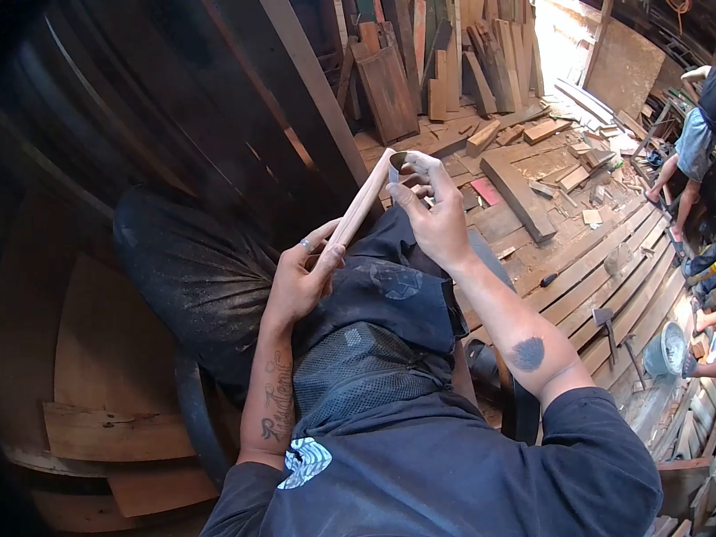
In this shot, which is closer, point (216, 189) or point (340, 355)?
point (340, 355)

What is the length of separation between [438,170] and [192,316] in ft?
1.186

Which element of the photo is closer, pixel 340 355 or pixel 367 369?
pixel 367 369

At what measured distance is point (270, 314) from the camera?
0.344 meters

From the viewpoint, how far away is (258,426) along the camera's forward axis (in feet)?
1.061

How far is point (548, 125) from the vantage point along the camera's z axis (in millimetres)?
1358

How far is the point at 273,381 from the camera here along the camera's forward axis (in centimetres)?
33.9

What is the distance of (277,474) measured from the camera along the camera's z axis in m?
0.269

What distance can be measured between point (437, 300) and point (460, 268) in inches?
5.68

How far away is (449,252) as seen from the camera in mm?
320

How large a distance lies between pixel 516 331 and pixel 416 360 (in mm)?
159

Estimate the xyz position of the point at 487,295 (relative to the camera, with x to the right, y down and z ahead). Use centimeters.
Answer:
(15.9, 3.4, 31.2)

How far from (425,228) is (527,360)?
218mm

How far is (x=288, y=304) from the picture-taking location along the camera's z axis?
0.341 m

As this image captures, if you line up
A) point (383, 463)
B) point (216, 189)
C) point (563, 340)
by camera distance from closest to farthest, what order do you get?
point (383, 463) → point (563, 340) → point (216, 189)

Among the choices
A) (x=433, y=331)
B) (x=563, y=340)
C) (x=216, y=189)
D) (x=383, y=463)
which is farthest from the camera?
(x=216, y=189)

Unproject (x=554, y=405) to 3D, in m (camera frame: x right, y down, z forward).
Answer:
(0.222, 0.161, 0.228)

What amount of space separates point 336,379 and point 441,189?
0.862 feet

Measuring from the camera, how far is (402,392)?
12.56 inches

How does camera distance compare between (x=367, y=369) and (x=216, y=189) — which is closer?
(x=367, y=369)

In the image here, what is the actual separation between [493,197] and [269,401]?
1313 mm

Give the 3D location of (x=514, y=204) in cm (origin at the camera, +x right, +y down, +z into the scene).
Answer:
(74.8, -31.0, 114.8)

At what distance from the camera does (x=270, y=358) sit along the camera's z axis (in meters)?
0.339
